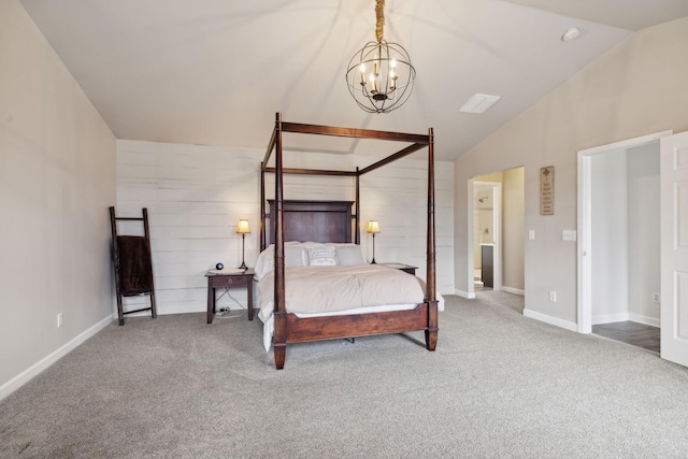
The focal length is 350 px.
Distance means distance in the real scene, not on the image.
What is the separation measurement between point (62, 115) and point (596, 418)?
4.86 m

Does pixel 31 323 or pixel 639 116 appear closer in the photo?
pixel 31 323

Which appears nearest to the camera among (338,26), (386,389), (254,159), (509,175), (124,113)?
(386,389)

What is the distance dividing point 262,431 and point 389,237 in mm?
4205

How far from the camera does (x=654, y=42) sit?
3277mm

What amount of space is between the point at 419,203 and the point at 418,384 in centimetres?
388

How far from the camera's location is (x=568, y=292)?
4.12 metres

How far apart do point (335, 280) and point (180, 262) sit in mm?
2795

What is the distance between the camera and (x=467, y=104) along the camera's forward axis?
444cm

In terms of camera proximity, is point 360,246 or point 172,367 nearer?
point 172,367

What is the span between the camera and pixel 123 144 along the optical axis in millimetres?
4758

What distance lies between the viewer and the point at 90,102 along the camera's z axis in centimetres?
389

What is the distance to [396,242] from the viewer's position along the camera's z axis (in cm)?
595

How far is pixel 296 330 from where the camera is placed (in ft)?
9.86

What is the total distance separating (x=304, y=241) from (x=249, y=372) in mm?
2544

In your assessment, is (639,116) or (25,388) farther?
(639,116)

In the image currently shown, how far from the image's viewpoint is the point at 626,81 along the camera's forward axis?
3506mm

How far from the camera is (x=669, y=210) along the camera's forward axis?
3.06 meters

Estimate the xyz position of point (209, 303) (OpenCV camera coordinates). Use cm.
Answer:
(-166, 91, 431)

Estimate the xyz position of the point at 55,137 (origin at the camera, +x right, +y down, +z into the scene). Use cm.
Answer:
(-260, -83, 316)

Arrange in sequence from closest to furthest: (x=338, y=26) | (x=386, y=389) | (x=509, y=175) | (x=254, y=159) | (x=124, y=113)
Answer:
1. (x=386, y=389)
2. (x=338, y=26)
3. (x=124, y=113)
4. (x=254, y=159)
5. (x=509, y=175)

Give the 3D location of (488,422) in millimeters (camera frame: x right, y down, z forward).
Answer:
(863, 1155, 2094)

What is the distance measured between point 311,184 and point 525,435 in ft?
13.8
